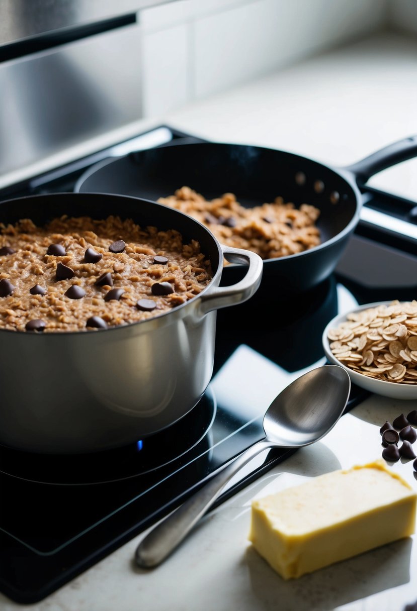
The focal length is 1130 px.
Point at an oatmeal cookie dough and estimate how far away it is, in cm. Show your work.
Location: (252, 223)
Edges: (158, 200), (319, 237)
Apparent span = √((319 - 158)² + (237 - 200)²) = 165 px
True span ≈ 15.2 cm
Distance = focal length × true span / apparent span = 1130 × 15.2 / 165 = 104.1 cm
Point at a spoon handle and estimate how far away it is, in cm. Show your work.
Location: (190, 512)
Edges: (138, 564), (264, 439)
Apparent span = √((264 - 138)² + (564 - 439)²) = 177 px
True span ≈ 11.6 cm
Distance = focal length × true span / apparent span = 1130 × 11.6 / 177 = 74.1 cm
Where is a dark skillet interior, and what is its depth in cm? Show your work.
Location: (228, 177)
Edges: (86, 177), (352, 192)
Apparent span = √((352 - 86)² + (192 - 177)²) = 266 px
True span ≈ 26.5 cm
Distance = focal length × true span / apparent span = 1130 × 26.5 / 266 = 112.6 cm
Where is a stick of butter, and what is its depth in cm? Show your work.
Location: (332, 518)
Edges: (252, 543), (414, 493)
Apparent span = √((414 - 252)² + (543 - 493)²) = 170 px
True span ≈ 10.9 cm
Distance = focal length × true span / apparent span = 1130 × 10.9 / 170 = 72.5 cm
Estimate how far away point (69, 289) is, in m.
0.812
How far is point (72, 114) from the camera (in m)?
1.192
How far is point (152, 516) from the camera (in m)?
0.762
